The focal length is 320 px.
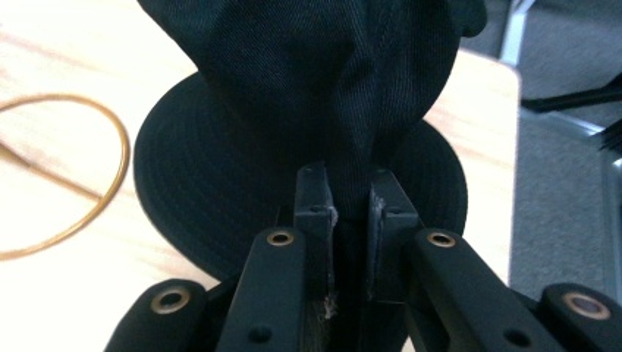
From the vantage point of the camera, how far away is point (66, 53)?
1.125 ft

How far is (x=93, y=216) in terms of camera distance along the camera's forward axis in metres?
0.263

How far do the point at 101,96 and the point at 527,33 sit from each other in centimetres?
178.6

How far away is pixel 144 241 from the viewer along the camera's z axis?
0.853ft

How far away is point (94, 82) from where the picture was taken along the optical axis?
328mm

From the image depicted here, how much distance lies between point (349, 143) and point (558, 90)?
1636 millimetres

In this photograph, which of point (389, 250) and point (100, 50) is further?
point (100, 50)

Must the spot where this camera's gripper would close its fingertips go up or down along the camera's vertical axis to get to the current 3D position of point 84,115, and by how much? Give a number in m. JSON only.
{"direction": "up", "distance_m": 0.066}

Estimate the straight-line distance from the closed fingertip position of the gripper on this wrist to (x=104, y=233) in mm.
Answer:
235

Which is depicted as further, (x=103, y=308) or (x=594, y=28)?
(x=594, y=28)

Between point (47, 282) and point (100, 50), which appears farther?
point (100, 50)

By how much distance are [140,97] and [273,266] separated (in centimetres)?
32.7

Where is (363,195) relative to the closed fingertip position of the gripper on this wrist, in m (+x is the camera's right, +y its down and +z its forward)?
(0.007, 0.000, -0.016)

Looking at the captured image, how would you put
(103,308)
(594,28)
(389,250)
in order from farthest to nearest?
(594,28)
(103,308)
(389,250)

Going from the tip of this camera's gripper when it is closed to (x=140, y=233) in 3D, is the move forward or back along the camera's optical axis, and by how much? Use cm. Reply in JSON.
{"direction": "forward", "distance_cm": 15.0}

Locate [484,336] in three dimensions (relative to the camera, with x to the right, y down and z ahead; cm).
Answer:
(2.6, 2.4, 4.7)

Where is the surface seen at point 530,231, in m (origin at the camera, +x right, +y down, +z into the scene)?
(0.700, 0.176, 1.008)

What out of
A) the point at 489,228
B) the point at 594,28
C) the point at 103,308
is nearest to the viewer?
the point at 103,308

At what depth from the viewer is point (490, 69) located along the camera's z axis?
1.291 ft

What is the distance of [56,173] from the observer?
280 millimetres

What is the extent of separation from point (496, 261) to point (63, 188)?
38.3cm

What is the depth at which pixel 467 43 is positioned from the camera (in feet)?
4.551

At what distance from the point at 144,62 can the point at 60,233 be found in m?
0.196

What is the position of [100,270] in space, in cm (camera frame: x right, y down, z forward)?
(-16.4, 7.4, 24.7)

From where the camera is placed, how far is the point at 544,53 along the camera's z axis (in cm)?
142.2

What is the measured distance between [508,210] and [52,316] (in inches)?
15.37

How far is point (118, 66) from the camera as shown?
341 millimetres
